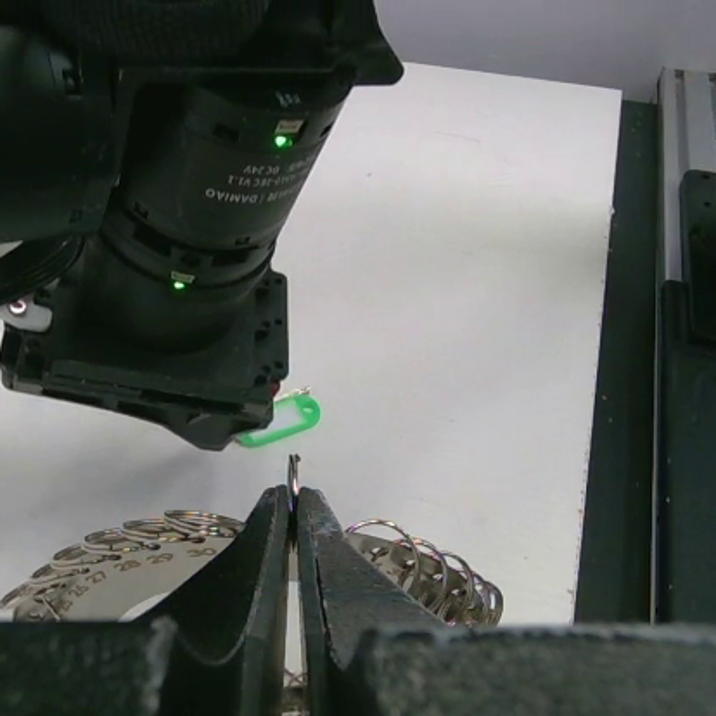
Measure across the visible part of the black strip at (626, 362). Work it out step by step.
Physical size ≈ 3.4 cm
Edges: (598, 362), (655, 363)
Size in the image = sqrt((655 - 598)^2 + (363 - 362)^2) = 57 px
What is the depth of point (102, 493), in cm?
33.1
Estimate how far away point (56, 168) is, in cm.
14.0
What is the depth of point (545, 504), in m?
0.332
